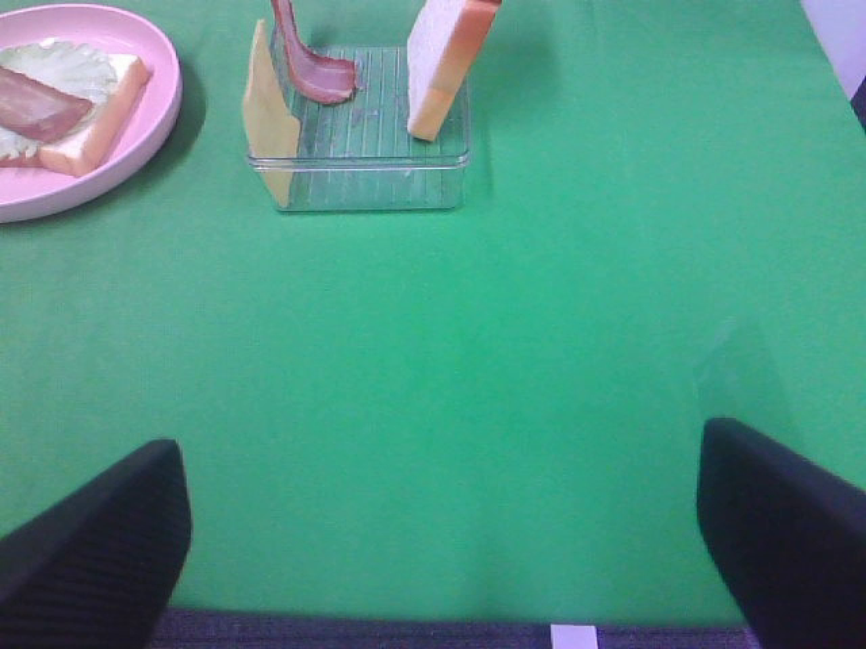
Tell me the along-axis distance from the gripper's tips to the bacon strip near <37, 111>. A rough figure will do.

0.37 meters.

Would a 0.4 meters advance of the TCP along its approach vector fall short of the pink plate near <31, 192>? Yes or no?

No.

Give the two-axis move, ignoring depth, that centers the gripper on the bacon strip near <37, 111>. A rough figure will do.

Left 0.25 meters and up 0.03 meters.

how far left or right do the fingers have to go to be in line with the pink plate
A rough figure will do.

Left 0.25 meters.

